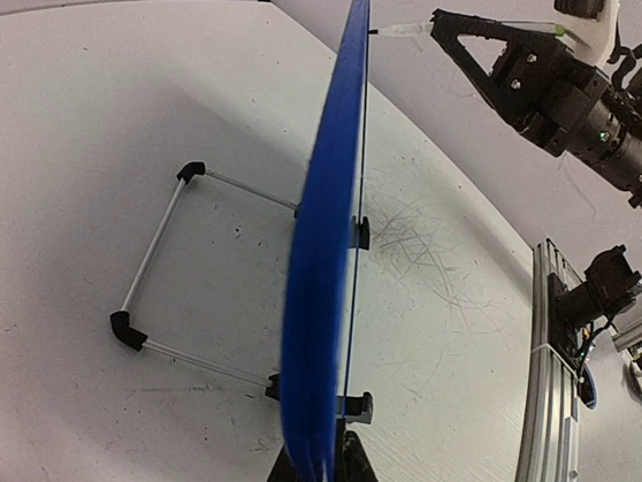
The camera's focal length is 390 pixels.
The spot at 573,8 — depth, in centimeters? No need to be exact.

19 cm

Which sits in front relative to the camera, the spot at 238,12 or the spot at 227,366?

the spot at 227,366

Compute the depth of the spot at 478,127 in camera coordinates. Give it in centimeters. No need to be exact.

66 cm

